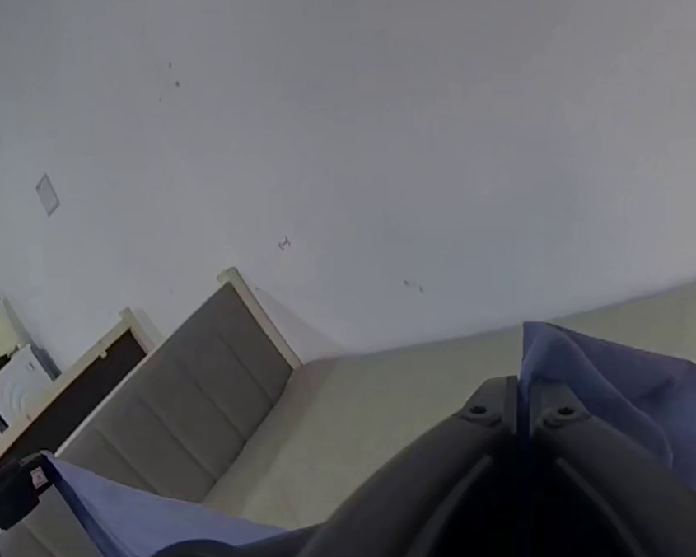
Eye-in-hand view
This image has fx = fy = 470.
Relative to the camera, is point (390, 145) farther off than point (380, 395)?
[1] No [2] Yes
[1]
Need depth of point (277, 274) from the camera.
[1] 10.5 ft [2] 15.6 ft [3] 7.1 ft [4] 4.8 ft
[4]
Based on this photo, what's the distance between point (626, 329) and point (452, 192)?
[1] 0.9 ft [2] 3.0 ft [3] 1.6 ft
[3]
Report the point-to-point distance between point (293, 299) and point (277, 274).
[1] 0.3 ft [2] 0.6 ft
[1]
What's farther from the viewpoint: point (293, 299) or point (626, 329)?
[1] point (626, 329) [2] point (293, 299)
[2]
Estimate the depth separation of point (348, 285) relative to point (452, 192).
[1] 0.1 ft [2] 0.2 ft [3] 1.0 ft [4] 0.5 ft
[3]
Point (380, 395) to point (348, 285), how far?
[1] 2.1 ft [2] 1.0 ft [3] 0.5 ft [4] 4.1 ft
[2]
